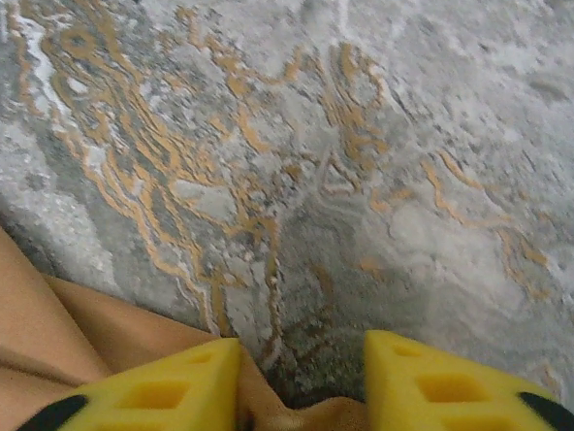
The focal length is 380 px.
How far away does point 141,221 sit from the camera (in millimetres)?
94

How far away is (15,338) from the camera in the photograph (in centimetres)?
8.9

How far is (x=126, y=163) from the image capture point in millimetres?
93

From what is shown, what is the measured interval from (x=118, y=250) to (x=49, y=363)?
29mm

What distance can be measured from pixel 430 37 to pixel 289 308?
73 millimetres

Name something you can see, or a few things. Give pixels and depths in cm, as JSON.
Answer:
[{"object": "shirt", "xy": [315, 419], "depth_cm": 9.2}]

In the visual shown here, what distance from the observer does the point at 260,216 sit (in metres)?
0.093

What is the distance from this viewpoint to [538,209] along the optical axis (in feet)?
0.295

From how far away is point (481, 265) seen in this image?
9.2 cm

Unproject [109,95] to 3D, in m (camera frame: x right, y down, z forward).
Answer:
(-0.043, -0.029, 0.092)

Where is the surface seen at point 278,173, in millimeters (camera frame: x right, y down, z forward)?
(-2, -10, 92)

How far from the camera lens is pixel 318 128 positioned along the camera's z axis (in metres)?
0.090

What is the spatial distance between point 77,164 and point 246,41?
0.167ft

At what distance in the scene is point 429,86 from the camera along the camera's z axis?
89 millimetres
